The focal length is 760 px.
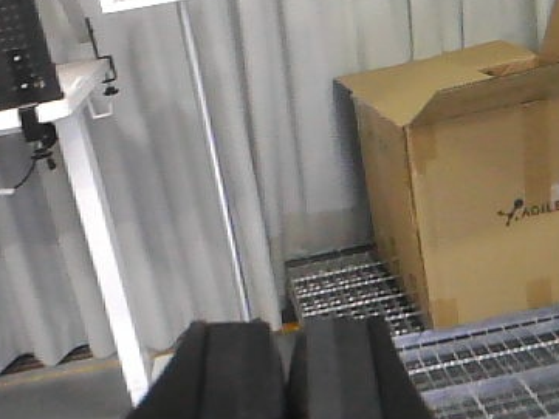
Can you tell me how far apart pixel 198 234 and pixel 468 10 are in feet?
3.12

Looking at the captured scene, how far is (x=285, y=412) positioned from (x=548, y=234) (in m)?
1.56

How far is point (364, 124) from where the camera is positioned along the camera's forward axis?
1.83 metres

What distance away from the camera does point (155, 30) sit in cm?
191.8

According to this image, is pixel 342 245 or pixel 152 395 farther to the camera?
pixel 342 245

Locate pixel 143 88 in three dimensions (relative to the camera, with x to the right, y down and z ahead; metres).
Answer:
(-0.351, -0.312, 1.964)

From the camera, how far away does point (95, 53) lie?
171.5 centimetres

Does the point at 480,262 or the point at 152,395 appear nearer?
the point at 152,395

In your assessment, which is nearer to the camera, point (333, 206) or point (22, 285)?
point (22, 285)

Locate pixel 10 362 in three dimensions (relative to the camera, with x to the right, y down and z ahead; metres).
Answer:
(-0.741, 0.421, 2.145)

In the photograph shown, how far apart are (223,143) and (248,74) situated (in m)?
0.19

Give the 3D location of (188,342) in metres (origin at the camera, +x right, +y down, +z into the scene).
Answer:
(-0.013, 0.019, 0.113)

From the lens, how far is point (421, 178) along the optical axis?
58.61 inches

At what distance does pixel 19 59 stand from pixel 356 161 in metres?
1.15

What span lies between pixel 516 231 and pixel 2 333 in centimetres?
139.0

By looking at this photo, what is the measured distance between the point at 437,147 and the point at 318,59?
0.68m

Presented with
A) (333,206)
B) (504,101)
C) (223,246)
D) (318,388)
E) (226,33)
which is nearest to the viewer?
(318,388)

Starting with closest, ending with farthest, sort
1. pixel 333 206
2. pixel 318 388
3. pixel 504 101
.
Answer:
pixel 318 388 < pixel 504 101 < pixel 333 206

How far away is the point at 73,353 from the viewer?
2.16m

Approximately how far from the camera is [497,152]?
4.881 feet

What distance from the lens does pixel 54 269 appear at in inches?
81.61

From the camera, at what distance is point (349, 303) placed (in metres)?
1.80

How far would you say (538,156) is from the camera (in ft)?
4.93
